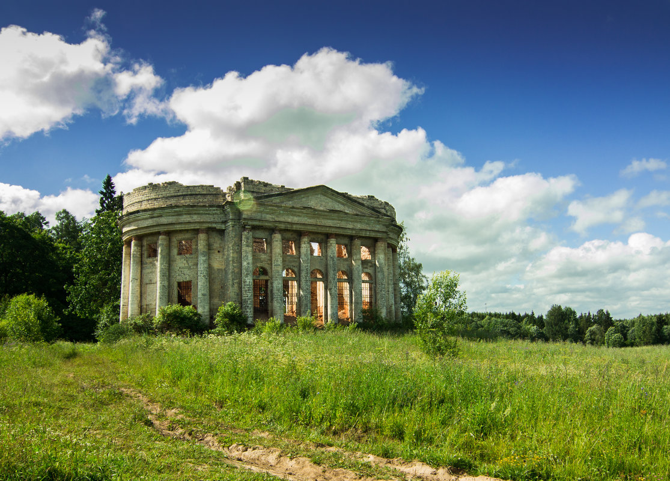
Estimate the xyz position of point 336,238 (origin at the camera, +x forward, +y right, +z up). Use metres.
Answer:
(31.44, 0.12, 0.12)

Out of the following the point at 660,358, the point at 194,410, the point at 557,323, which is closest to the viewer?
the point at 194,410

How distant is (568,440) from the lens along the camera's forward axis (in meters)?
7.13

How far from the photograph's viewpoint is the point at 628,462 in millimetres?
6676

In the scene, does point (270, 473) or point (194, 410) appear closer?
point (270, 473)

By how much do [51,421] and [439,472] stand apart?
22.3 ft

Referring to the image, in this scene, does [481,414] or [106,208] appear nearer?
[481,414]

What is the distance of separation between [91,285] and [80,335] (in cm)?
563

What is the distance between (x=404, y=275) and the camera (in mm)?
45219

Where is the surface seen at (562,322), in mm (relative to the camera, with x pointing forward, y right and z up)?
(66625, 33230, -11956)

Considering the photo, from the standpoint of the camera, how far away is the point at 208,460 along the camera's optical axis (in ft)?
22.7

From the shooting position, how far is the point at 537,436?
744cm

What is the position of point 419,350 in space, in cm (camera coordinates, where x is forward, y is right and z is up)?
(1730, 322, -420)

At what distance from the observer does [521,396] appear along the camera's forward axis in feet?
28.4

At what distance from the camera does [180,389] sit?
1183 cm

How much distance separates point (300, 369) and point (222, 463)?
15.5 feet

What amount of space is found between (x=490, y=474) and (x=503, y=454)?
0.51 metres

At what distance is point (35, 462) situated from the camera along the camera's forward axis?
5.36 m

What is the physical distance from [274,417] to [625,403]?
22.0ft

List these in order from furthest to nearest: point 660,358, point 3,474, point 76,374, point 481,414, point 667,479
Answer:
1. point 660,358
2. point 76,374
3. point 481,414
4. point 667,479
5. point 3,474

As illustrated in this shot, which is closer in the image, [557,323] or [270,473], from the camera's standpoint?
[270,473]

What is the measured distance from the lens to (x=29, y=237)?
37.1m

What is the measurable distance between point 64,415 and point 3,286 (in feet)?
112
